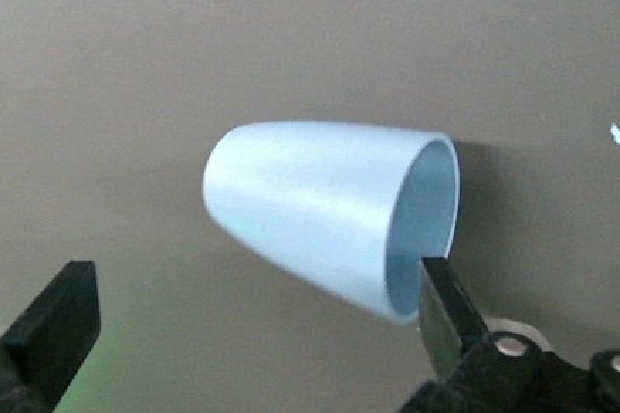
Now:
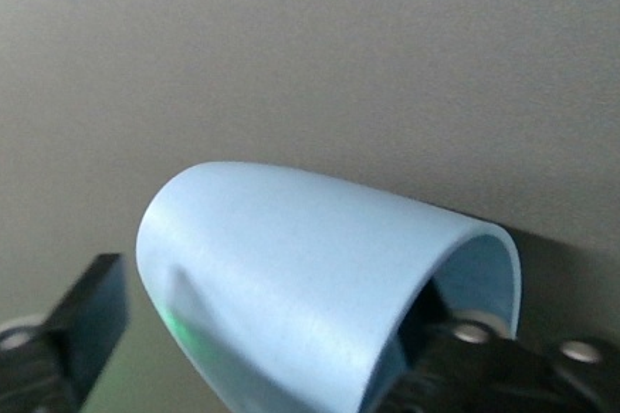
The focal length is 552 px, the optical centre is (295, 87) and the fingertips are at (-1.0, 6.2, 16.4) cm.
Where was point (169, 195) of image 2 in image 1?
[222, 154]
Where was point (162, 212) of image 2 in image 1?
[220, 167]
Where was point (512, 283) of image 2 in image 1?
[454, 174]
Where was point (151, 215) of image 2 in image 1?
[211, 171]
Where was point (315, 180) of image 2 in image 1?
[329, 126]
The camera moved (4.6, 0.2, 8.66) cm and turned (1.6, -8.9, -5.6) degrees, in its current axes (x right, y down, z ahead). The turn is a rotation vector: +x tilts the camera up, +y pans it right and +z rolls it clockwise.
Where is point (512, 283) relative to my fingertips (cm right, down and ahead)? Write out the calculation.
Same point in image 1: (454, 174)
Lens distortion: small
With the camera's turn undone = (454, 174) rotated by (-1.6, 8.9, 5.6) degrees = (542, 216)
Disparity in y = 216 - 283 = -67 px
Pixels from centre = 216 - 87 = 129 px
Depth = (focal length * move down - pixels from centre * move ahead) / disparity = (552 * 0.2 - 129 * 8.66) / (-67) = (110.4 - 1117.14) / (-67) = -1006.74 / (-67) = 15.0 cm
Right of the camera = (x - centre x) * depth / focal length = (512 - 295) * 15.0 / 552 = 5.9 cm
Down from the camera = (y - centre y) * depth / focal length = (283 - 87) * 15.0 / 552 = 5.3 cm
From the fingertips = (right, down, depth) - fingertips = (5.9, 5.3, 15.0) - (-1.0, 6.2, 16.4) = (6.9, -0.9, -1.4) cm
Between the fingers? no
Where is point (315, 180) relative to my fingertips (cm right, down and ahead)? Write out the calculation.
Same point in image 1: (329, 126)
Lens distortion: small
With the camera's turn undone = (329, 126) rotated by (-1.6, 8.9, 5.6) degrees = (412, 150)
Disparity in x = 412 - 315 = 97 px
Pixels from centre = 412 - 295 = 117 px
Depth = (focal length * move right - pixels from centre * move ahead) / disparity = (552 * 4.6 - 117 * 8.66) / 97 = (2539.2 - 1013.22) / 97 = 1525.98 / 97 = 15.7 cm
Right of the camera = (x - centre x) * depth / focal length = (315 - 295) * 15.7 / 552 = 0.6 cm
Down from the camera = (y - centre y) * depth / focal length = (180 - 87) * 15.7 / 552 = 2.6 cm
From the fingertips = (right, down, depth) - fingertips = (0.6, 2.6, 15.7) - (-1.0, 6.2, 16.4) = (1.6, -3.6, -0.7) cm
Between the fingers? no
